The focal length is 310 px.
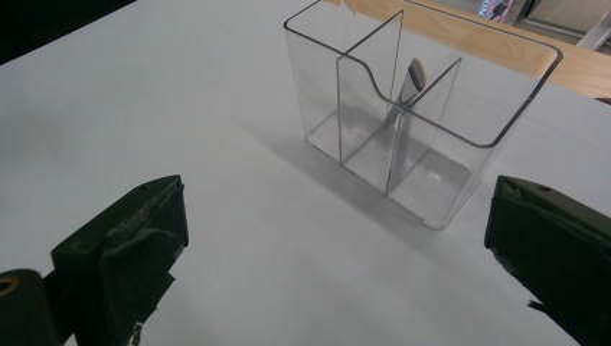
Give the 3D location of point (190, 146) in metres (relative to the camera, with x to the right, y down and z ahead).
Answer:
(-0.099, -0.023, 0.271)

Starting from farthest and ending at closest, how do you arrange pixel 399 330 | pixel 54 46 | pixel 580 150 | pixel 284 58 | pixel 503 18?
pixel 503 18 > pixel 54 46 > pixel 284 58 > pixel 580 150 > pixel 399 330

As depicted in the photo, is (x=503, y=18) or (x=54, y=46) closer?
(x=54, y=46)

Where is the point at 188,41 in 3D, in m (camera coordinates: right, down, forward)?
(-0.138, -0.155, 0.368)

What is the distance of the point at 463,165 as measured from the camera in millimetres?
146

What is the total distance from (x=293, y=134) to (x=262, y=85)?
0.07m

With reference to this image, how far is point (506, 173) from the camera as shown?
0.22m

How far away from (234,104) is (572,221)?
10.69 inches

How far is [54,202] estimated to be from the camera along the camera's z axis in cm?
25.4

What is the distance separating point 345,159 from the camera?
227 millimetres

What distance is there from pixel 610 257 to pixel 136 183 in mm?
277

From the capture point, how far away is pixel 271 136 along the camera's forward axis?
0.876ft

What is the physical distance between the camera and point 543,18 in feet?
4.63

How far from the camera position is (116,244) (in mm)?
61

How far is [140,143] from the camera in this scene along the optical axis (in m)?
0.28

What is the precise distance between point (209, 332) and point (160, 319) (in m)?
0.03

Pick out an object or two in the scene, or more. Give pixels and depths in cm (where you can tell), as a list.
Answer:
- thin metal utensil (408, 90): 22.3 cm
- clear acrylic organiser (424, 123)

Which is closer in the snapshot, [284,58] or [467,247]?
[467,247]
